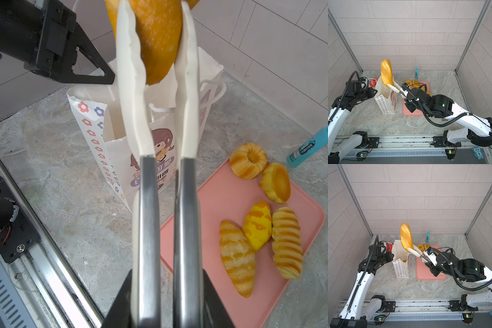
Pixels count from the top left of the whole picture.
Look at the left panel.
The oval bun seen at (258, 225) has a width of 6.4 cm.
The width of the cup-shaped tart seen at (276, 182) is 7.3 cm.
Judging by eye, the cup-shaped tart seen at (276, 182) is 45.8 cm from the camera.
Between the oval bun seen at (258, 225) and the cup-shaped tart seen at (276, 182), the distance is 11.0 cm.
